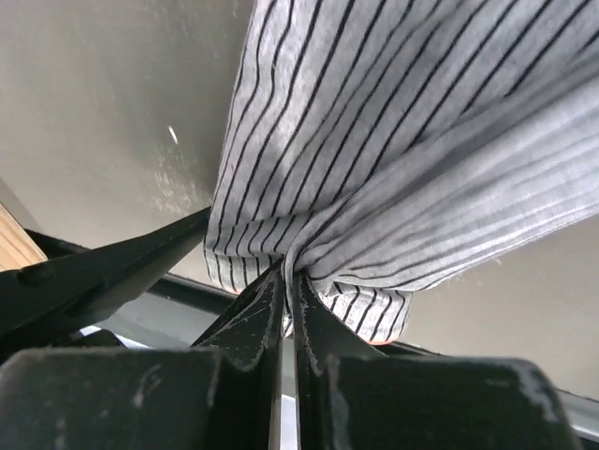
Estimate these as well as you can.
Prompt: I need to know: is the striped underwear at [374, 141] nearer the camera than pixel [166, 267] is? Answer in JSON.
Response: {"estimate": true}

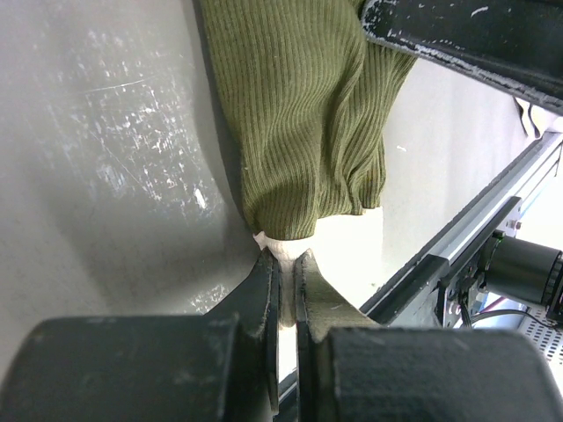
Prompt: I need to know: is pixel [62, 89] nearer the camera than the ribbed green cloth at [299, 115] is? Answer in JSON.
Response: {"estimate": true}

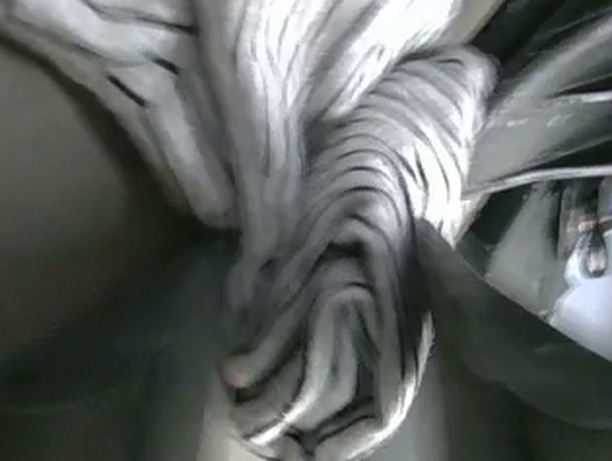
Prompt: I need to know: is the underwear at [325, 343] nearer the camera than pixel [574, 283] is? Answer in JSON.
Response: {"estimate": true}

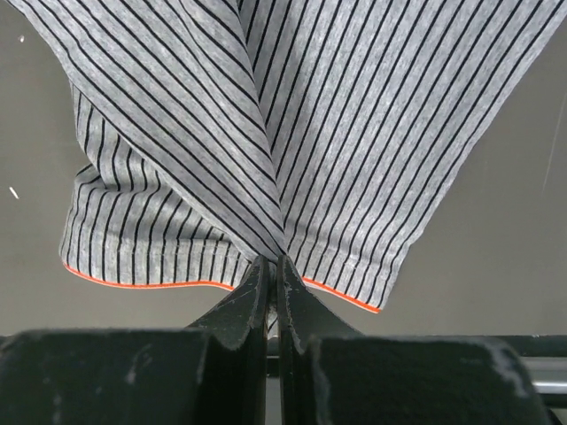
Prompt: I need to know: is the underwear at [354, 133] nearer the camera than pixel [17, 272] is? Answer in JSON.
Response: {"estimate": true}

